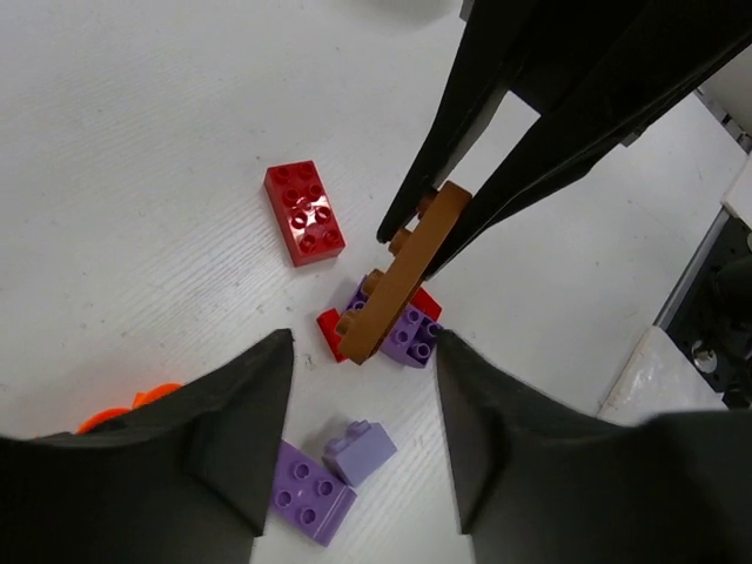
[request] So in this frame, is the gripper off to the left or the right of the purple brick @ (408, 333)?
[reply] Left.
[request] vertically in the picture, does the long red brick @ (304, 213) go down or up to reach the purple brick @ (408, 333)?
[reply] Down.
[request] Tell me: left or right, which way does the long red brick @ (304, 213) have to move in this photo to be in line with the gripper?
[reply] Right.
